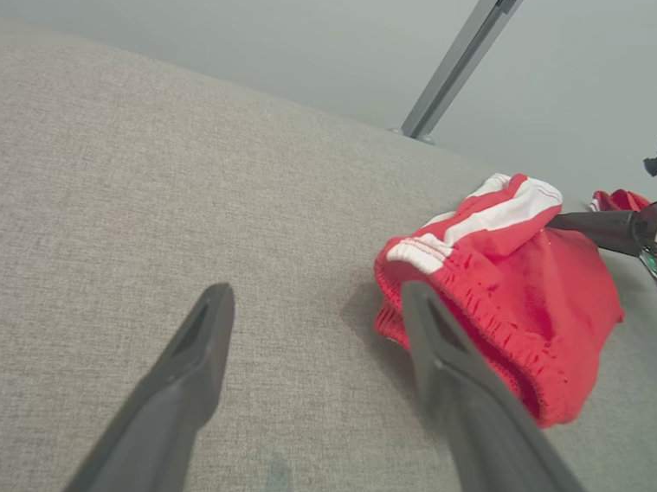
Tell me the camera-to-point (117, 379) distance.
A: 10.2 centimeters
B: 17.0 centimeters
B

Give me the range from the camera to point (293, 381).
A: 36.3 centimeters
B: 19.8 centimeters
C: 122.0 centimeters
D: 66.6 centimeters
B

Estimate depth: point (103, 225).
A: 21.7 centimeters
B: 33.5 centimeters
A

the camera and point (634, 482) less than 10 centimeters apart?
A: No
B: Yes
A

